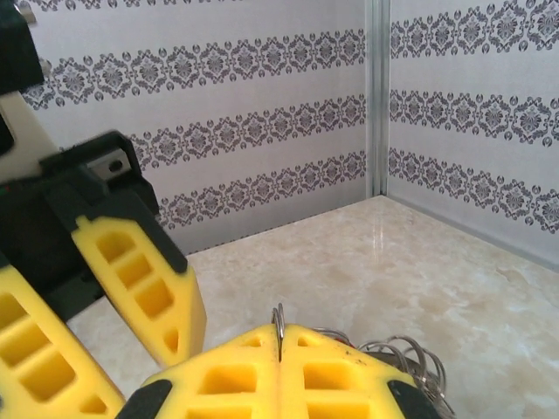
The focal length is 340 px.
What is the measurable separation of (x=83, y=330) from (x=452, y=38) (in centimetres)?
78.0

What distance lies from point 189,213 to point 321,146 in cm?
33.4

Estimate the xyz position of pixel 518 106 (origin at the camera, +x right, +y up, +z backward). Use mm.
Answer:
(378, 170, -538)

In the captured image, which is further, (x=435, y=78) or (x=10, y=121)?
(x=435, y=78)

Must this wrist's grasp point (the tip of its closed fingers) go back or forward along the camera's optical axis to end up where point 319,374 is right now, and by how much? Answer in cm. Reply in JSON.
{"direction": "back", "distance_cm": 2.1}

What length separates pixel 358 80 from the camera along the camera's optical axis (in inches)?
30.54

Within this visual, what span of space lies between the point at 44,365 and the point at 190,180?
2.035 ft

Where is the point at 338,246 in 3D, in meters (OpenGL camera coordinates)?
(0.109, -0.062, -0.642)

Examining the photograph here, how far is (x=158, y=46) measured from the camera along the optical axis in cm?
58.9

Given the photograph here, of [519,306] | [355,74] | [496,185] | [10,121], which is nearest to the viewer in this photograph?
[10,121]

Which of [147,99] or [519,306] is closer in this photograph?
[519,306]

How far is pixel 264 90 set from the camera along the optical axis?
0.694 m

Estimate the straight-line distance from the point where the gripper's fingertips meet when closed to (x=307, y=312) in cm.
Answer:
41.2

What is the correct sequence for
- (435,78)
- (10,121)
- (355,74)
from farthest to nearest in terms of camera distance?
(355,74) → (435,78) → (10,121)

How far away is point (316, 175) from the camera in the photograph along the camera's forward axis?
819 mm

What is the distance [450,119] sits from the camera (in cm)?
65.7

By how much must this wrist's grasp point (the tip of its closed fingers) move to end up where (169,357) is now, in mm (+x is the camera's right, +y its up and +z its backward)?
(-33, -8, -8)

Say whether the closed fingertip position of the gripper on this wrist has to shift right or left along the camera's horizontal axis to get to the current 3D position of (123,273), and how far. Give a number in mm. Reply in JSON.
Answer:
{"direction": "left", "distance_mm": 51}

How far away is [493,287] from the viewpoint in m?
0.491

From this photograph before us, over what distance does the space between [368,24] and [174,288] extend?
30.98 inches

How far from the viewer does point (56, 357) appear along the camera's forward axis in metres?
0.096

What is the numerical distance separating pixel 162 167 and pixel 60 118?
0.183 meters

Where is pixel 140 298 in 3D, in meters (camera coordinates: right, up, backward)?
(-0.044, -0.027, -0.109)

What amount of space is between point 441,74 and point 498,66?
0.112 metres

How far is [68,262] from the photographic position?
0.459ft

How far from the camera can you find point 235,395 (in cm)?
6.0
